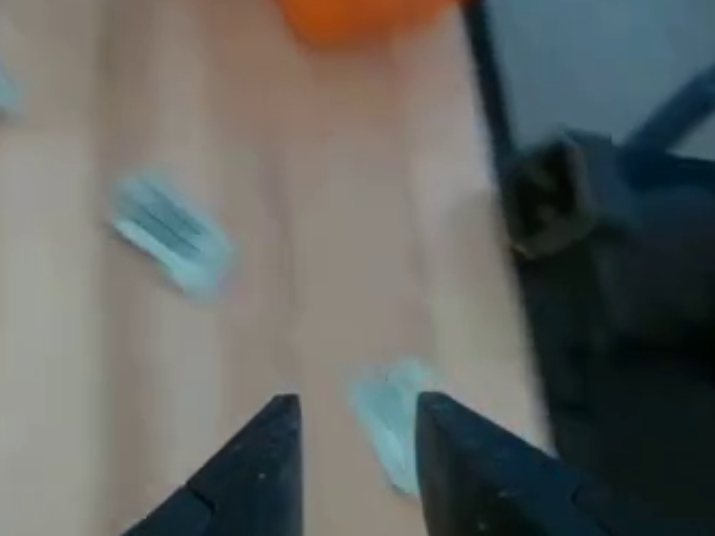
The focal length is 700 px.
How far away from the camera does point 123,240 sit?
264 mm

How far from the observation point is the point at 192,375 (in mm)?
256

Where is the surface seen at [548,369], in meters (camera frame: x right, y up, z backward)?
(0.084, -0.045, -0.319)

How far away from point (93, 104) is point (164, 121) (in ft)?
0.10

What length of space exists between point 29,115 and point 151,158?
0.05m

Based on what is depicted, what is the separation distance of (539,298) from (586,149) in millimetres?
67

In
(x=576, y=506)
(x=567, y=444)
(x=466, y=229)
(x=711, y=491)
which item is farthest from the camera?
(x=711, y=491)

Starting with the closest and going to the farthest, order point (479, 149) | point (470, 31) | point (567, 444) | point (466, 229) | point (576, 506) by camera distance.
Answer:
1. point (576, 506)
2. point (567, 444)
3. point (466, 229)
4. point (479, 149)
5. point (470, 31)

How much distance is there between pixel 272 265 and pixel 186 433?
7.8 cm

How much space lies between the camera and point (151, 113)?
29.0cm

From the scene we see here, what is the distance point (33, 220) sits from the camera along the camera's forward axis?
0.25 meters

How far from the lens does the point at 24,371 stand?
9.08 inches

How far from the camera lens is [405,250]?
318 mm

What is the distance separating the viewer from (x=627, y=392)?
582 millimetres

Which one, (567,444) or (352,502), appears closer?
(352,502)

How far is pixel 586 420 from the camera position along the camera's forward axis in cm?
31.6

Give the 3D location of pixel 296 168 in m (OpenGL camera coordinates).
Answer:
(-0.028, 0.044, -0.309)

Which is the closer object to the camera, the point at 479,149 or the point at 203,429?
the point at 203,429

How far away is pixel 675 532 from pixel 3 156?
0.26 meters

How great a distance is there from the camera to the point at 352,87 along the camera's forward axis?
0.34m

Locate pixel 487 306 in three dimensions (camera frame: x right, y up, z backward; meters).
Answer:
(0.058, -0.018, -0.325)

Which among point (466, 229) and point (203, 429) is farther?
point (466, 229)

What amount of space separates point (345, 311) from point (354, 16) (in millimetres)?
124
